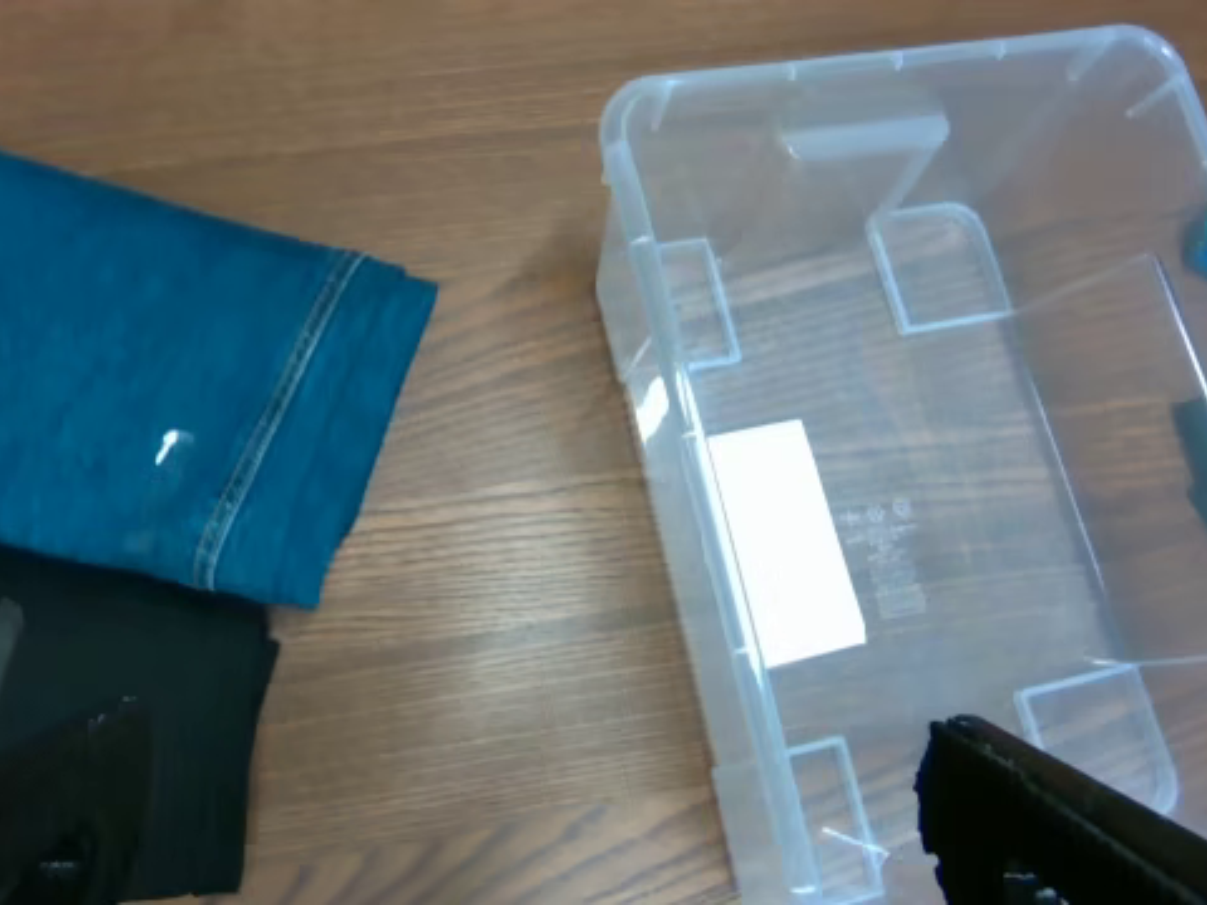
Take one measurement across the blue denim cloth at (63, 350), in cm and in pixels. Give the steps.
True span ≈ 17.9 cm
Endpoints: (20, 545), (100, 185)
Span in the image = √((100 − 20)² + (545 − 185)²) = 369 px
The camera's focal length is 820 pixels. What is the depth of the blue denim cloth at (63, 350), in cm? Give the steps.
Depth = focal length × true span / span in the image = 820 × 17.9 / 369 = 39.8 cm
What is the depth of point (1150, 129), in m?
0.380
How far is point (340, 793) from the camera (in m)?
0.388
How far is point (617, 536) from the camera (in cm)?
43.0
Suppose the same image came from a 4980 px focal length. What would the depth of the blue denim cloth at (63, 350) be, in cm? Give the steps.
Depth = focal length × true span / span in the image = 4980 × 17.9 / 369 = 241.6 cm
